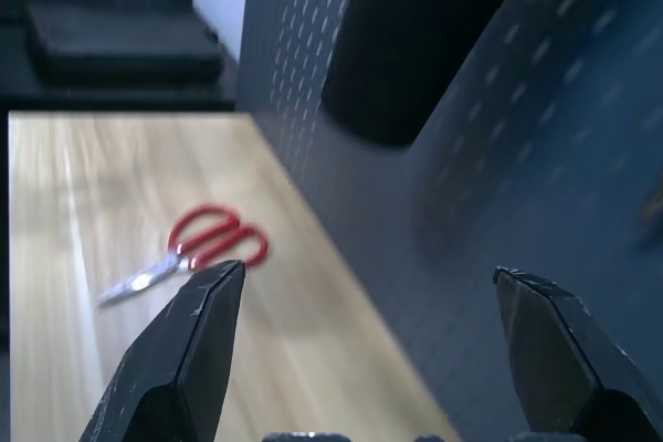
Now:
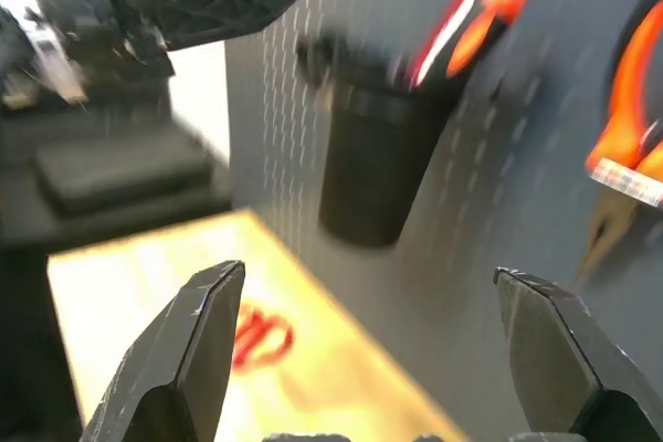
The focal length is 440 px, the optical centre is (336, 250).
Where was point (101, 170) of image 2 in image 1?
[98, 40]
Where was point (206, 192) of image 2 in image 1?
[211, 91]
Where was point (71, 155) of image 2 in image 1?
[68, 16]
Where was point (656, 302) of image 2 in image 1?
out of view
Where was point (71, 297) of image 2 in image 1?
[28, 159]
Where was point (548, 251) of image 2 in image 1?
[591, 196]
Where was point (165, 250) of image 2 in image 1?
[147, 134]
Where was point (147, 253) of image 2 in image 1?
[127, 132]
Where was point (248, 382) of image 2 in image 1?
hidden
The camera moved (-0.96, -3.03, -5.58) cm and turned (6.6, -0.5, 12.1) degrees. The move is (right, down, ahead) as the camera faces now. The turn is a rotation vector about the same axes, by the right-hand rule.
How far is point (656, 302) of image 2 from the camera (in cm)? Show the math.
Match in image 1: out of view, so can't triangulate
Estimated depth: about 24.1 cm
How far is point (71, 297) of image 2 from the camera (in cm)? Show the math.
Match in image 1: (28, 159)
Lens distortion: small
With the camera's turn undone = (28, 159) rotated by (-6.6, 0.5, -12.1) degrees = (30, 276)
Disparity in x = 30 - 71 = -41 px
Pixels from centre = 30 - 336 = -306 px
Depth = (focal length * move right - pixels from centre * move ahead) / disparity = (440 * (-0.96) - (-306) * (-5.58)) / (-41) = (-422.4 - 1707.48) / (-41) = -2129.88 / (-41) = 51.9 cm
